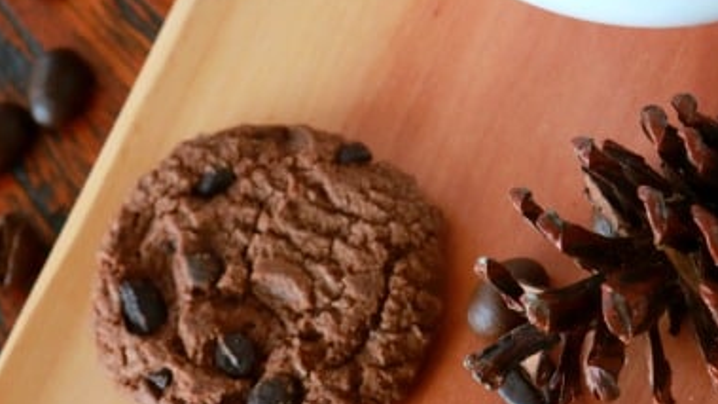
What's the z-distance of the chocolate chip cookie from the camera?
0.356 metres
